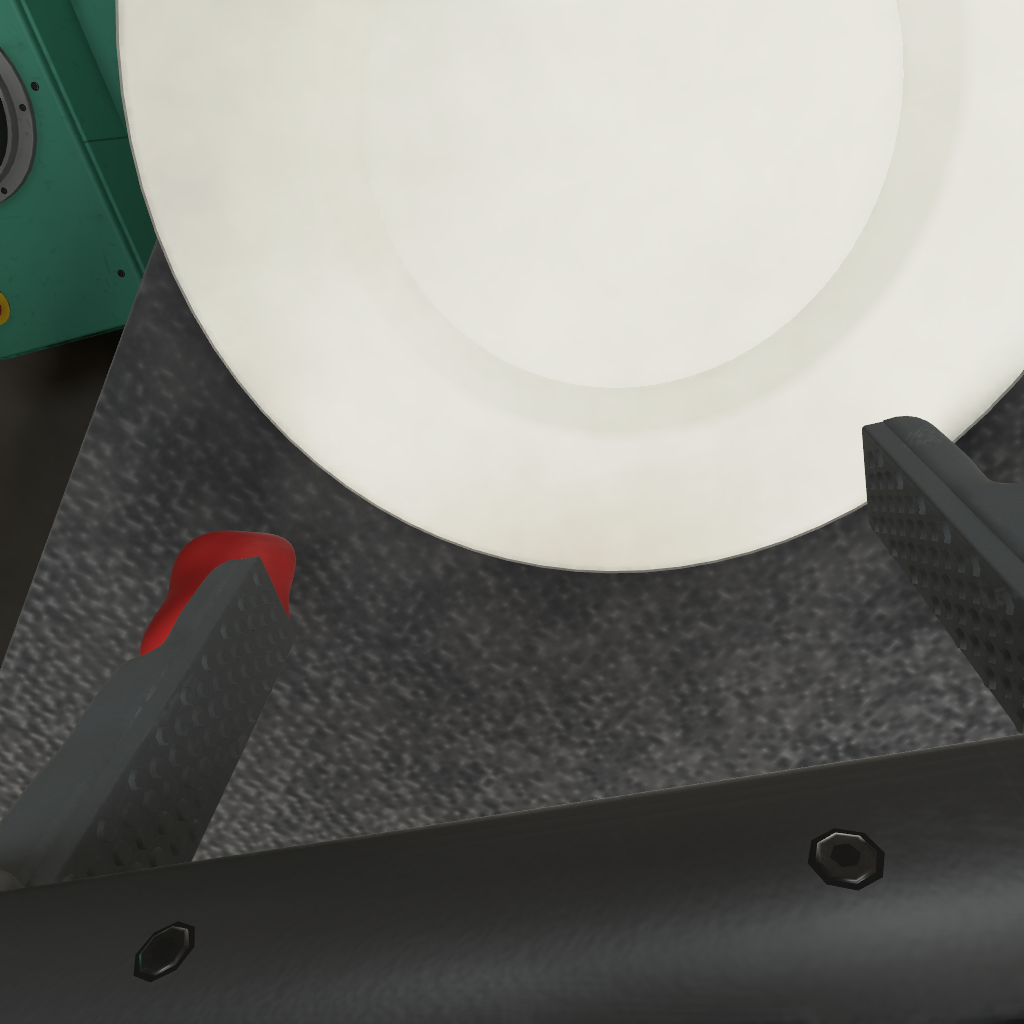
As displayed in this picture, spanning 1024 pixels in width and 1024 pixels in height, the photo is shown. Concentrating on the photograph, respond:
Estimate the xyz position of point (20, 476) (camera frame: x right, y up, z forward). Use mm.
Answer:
(-797, 58, 1327)

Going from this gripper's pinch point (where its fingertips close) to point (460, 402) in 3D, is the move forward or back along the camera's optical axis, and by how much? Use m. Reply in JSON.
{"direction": "forward", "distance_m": 0.169}

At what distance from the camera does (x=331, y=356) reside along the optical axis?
1.029 ft

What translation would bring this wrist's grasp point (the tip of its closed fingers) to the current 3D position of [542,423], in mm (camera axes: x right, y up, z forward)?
(4, 40, 172)

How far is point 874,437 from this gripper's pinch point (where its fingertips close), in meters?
0.057

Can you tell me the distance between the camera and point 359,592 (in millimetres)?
382

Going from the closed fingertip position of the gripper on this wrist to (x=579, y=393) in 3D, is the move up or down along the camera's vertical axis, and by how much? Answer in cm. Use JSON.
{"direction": "up", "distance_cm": 5.2}

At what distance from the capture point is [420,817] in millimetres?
448

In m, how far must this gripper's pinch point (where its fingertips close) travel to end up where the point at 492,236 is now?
0.184

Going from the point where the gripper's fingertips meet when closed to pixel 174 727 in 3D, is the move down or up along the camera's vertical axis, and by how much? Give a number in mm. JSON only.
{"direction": "down", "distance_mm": 26}

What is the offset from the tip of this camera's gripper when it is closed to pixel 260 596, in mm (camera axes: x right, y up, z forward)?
(-55, -11, -1)

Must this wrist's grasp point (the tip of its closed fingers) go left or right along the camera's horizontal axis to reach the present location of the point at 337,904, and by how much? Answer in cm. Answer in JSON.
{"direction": "left", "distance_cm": 2.1}

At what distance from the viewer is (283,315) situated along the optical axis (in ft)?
1.007

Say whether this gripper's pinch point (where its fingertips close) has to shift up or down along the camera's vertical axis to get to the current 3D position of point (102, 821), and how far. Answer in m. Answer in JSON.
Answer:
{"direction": "down", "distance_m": 0.033}

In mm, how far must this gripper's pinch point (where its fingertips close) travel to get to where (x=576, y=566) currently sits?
199

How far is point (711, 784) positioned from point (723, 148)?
272 mm

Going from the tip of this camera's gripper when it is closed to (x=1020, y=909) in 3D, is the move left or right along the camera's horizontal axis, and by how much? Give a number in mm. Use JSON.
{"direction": "right", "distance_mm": 22}

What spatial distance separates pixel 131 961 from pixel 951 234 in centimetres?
31.5

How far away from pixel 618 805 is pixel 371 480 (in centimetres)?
28.2

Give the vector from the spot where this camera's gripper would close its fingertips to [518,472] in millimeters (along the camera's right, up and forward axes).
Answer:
(-5, 21, 180)
